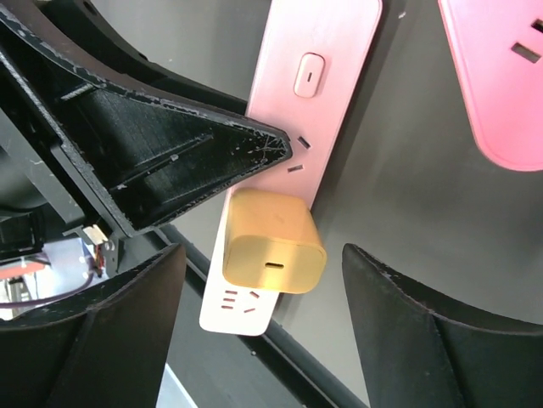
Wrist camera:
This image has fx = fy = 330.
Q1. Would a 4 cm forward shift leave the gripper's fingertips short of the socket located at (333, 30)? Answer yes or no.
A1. Yes.

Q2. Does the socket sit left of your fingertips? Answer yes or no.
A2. No.

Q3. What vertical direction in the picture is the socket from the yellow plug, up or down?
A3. Up.

